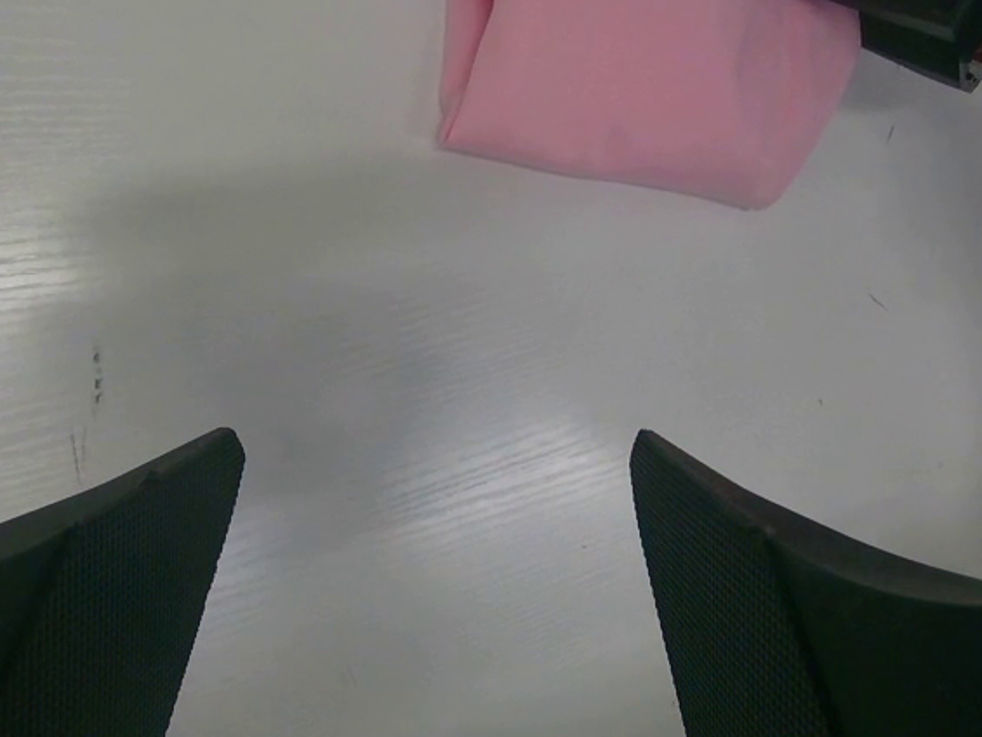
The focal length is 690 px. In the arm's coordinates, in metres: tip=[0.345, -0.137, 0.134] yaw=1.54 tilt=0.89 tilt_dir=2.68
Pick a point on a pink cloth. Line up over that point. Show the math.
Pink cloth: at (657, 63)
Going straight down, the gripper lands at: (298, 378)
Error right in the picture ≈ 0.145 m
Error up in the picture ≈ 0.129 m
Picture right, in the arm's axes = (cos(yaw), sin(yaw)) = (cos(1.54), sin(1.54)) = (0.031, 1.000)
Picture up, in the arm's axes = (-sin(yaw), cos(yaw)) = (-1.000, 0.031)
Move = error right · picture right + error up · picture up = 0.145 · (0.031, 1.000) + 0.129 · (-1.000, 0.031) = (-0.125, 0.149) m
New position = tip + move = (0.345, -0.137) + (-0.125, 0.149) = (0.220, 0.012) m
Length of the move = √((-0.125)² + 0.149²) = 0.194 m
Lined up before the move (within 0.02 m)? 0.194 ≥ 0.02, so no
